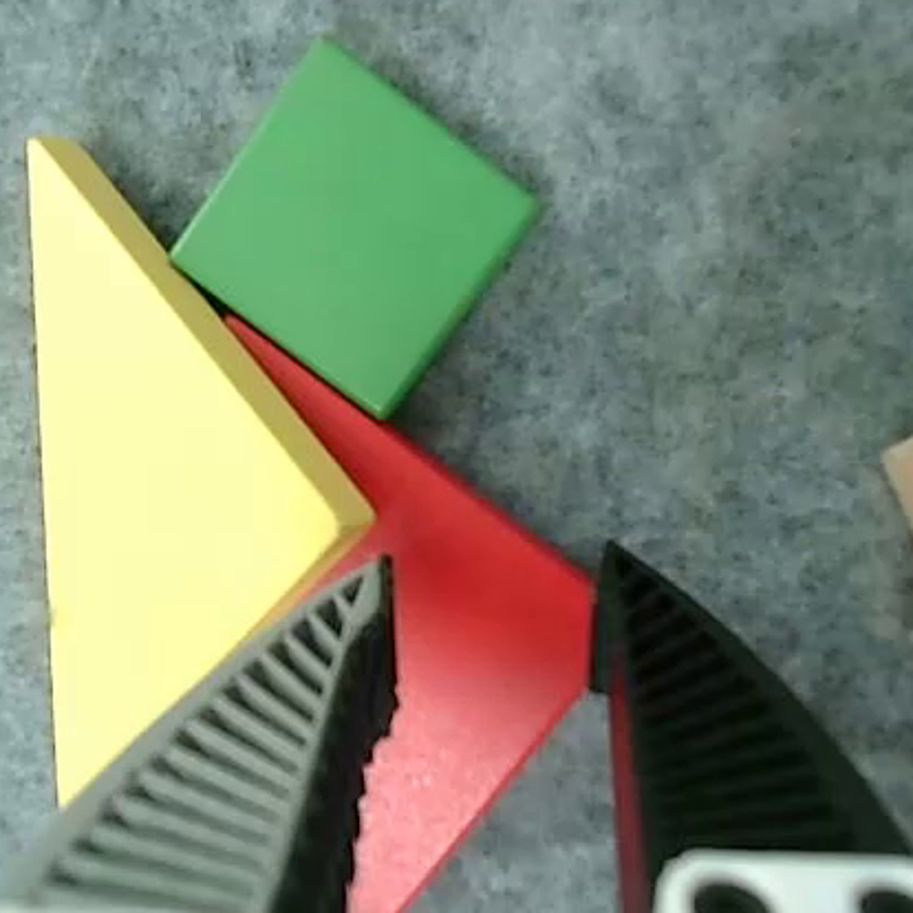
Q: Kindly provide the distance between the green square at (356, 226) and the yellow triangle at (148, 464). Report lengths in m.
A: 0.041 m
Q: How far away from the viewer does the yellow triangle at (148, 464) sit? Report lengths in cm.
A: 12.9 cm
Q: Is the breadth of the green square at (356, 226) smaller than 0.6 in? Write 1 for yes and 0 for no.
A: 0
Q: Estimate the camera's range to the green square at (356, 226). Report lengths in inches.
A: 5.0 in
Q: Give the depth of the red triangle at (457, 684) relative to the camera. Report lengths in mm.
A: 133 mm
